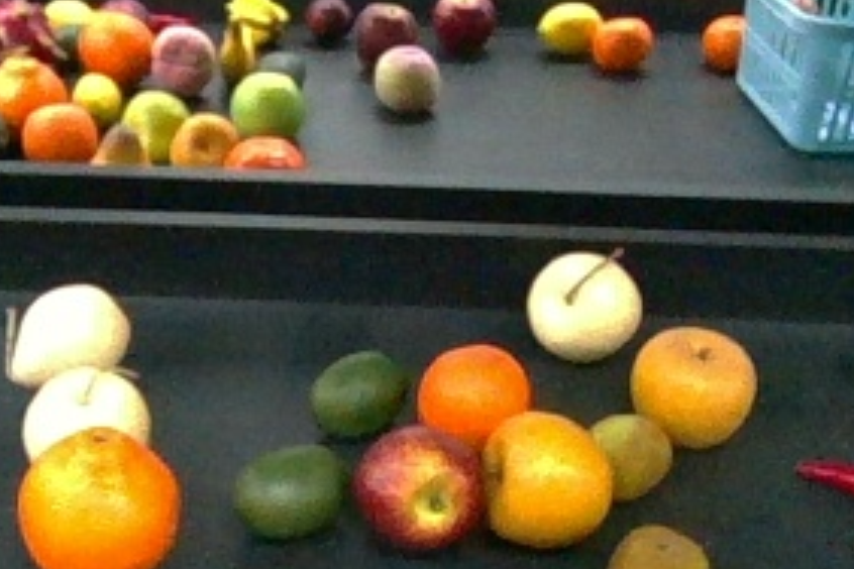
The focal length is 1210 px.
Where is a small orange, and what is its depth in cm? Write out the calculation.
Pixel: (62, 134)
Edge pixels: (22, 133), (98, 133)
Apparent size = 98 - 22 = 76 px
Physical size: about 7.9 cm
Depth = focal length * physical size / apparent size = 1210 * 7.9 / 76 = 125.8 cm
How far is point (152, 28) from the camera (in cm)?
159.4
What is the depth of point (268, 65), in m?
1.515
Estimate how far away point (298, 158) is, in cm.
119.1
